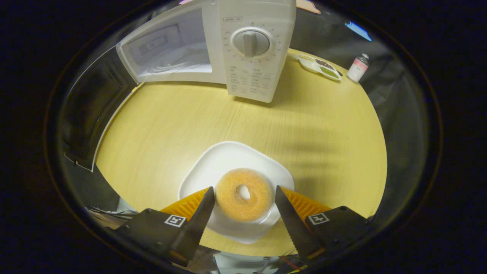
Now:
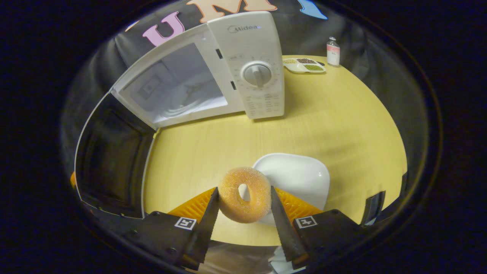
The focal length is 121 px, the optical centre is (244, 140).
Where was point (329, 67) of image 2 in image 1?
[346, 79]
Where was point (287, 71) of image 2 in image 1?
[298, 64]
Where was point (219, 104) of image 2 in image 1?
[204, 70]
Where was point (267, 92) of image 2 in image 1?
[257, 67]
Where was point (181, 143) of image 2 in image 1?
[152, 103]
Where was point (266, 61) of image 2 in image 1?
[268, 31]
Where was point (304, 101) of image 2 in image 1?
[302, 99]
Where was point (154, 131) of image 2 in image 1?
[136, 84]
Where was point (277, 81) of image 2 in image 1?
[274, 57]
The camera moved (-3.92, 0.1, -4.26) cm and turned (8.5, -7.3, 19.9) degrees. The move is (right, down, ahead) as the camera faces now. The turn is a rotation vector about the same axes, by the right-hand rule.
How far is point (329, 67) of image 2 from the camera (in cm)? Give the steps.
Match in image 1: (346, 79)
Lens distortion: too large to triangulate
Estimated depth ≈ 31.7 cm
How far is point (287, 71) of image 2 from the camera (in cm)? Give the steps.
Match in image 1: (298, 64)
Lens distortion: too large to triangulate
Estimated depth ≈ 35.0 cm
